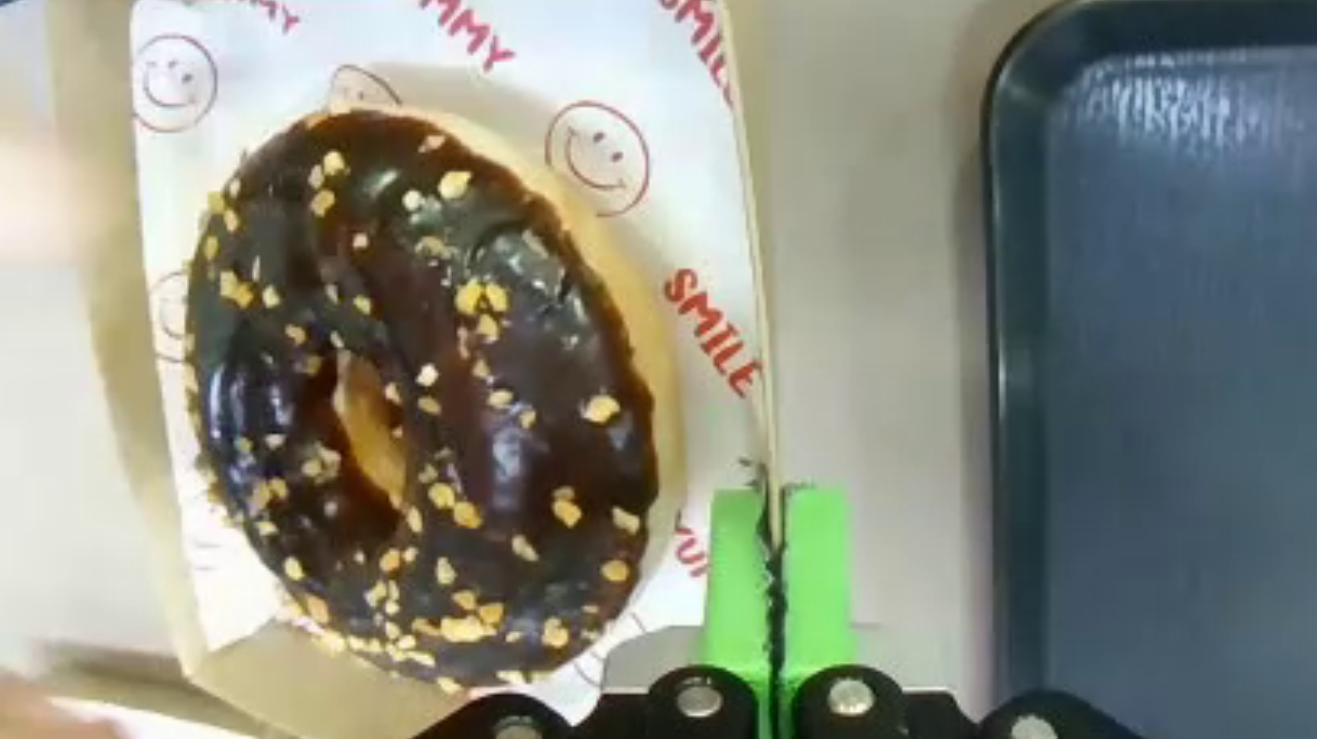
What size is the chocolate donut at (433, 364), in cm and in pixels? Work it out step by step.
Real span ~ 9.1 cm
Opposite edges: (256, 154), (603, 627)
Span in pixels = sqrt((603 - 256)**2 + (627 - 154)**2) = 587 px
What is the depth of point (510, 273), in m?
0.160
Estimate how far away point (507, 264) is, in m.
0.160
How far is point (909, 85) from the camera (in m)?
0.302
